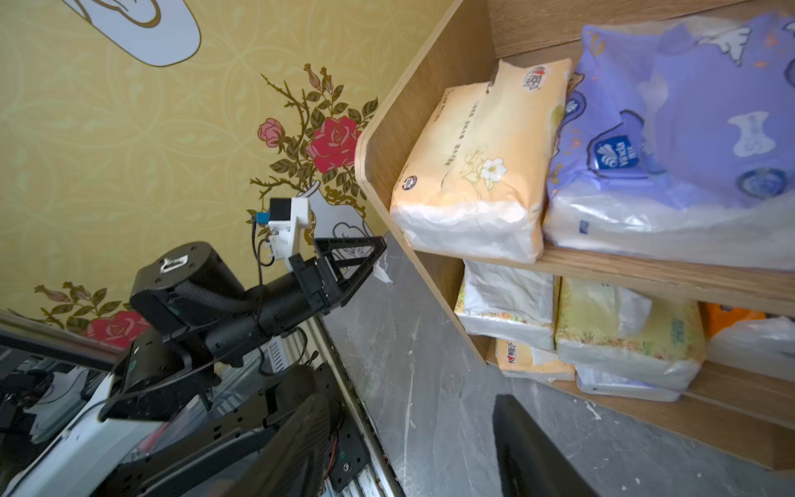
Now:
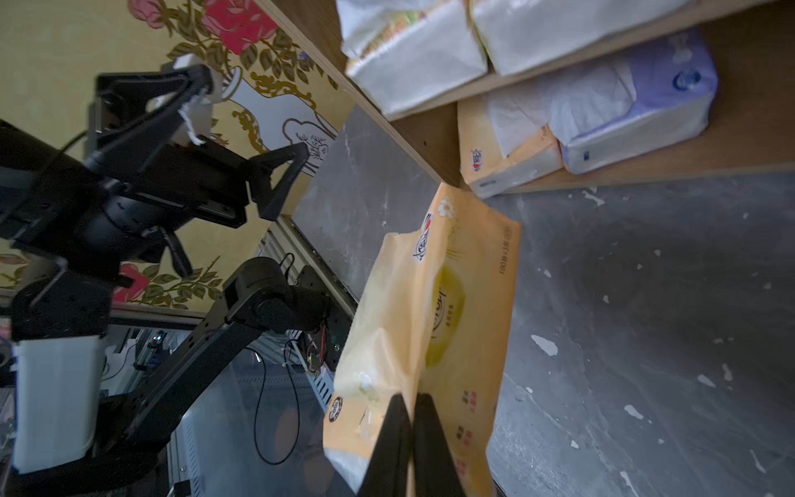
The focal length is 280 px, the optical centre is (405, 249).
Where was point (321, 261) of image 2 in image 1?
[338, 361]
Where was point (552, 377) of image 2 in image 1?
out of view
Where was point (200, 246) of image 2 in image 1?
hidden
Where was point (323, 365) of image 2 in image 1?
[326, 481]
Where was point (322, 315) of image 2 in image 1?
[336, 426]
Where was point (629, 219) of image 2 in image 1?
[618, 442]
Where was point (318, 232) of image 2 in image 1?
[344, 333]
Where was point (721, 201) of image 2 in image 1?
[683, 455]
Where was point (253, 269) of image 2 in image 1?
[298, 379]
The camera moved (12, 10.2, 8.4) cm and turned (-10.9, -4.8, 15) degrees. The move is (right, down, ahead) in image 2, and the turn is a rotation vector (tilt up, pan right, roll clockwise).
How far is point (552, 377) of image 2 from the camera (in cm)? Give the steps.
In image 1: out of view, so can't triangulate
Depth: about 25.8 cm
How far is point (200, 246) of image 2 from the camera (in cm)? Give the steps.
In image 1: hidden, so can't triangulate
Depth: about 59.9 cm
